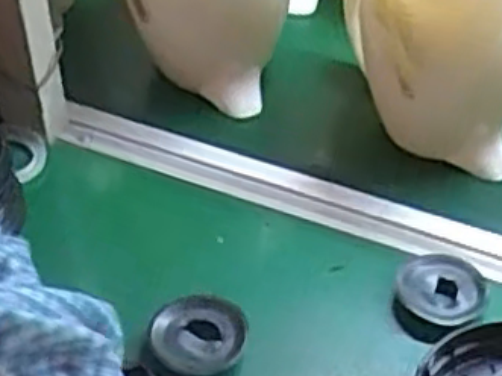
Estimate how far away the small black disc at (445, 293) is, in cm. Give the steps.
Edges: (392, 298), (486, 298)
True size ≈ 6.3 cm
Size in the image = 486 - 392 = 94 px
Focal length ≈ 920 px
Depth = focal length * true size / size in the image = 920 * 6.3 / 94 = 61.7 cm
